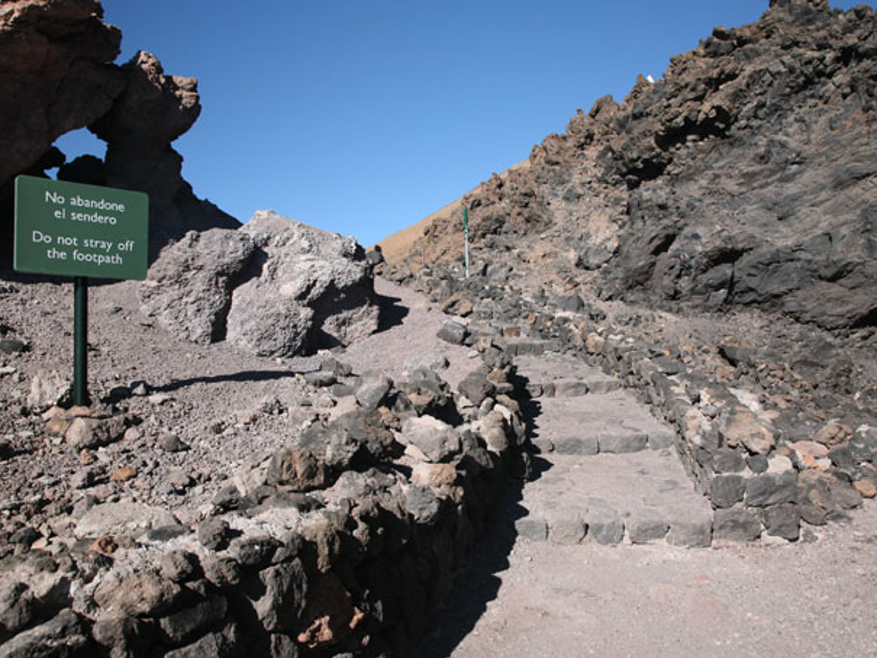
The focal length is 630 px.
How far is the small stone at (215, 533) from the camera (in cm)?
357.6
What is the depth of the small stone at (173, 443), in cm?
503.9
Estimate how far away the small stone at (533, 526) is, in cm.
683.6
